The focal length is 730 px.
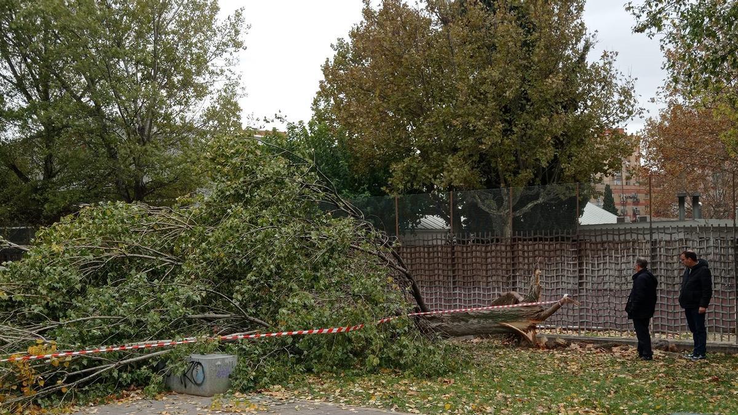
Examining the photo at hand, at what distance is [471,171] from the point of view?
80.3ft

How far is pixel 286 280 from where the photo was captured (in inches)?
398

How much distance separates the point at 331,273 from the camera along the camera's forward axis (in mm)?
10336

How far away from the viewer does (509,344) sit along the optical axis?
41.6 feet

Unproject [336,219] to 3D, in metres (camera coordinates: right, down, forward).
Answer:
(-0.48, 0.18, 10.78)

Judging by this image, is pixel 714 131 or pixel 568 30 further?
pixel 714 131

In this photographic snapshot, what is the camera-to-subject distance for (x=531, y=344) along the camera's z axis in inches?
489

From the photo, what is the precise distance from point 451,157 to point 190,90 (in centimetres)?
971

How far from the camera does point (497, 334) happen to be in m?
12.8

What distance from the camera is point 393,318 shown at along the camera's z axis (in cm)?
983

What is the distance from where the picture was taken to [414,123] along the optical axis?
2606 cm

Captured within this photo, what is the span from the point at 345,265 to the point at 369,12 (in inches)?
779

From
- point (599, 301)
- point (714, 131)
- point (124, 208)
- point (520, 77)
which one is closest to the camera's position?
point (124, 208)

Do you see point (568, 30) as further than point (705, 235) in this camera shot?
Yes

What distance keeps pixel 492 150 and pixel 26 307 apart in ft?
57.0

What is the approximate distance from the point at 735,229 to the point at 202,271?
27.8 feet

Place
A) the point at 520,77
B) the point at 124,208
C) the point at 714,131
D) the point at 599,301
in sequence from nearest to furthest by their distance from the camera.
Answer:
1. the point at 124,208
2. the point at 599,301
3. the point at 520,77
4. the point at 714,131

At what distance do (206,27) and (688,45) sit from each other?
19.1m

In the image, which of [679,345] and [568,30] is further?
[568,30]

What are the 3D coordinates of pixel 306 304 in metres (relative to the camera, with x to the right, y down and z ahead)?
(-0.82, 1.26, 9.58)

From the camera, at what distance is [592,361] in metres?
11.1

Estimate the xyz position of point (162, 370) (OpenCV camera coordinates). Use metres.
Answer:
(-2.45, 1.93, 8.69)

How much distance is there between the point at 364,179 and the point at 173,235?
52.7 ft
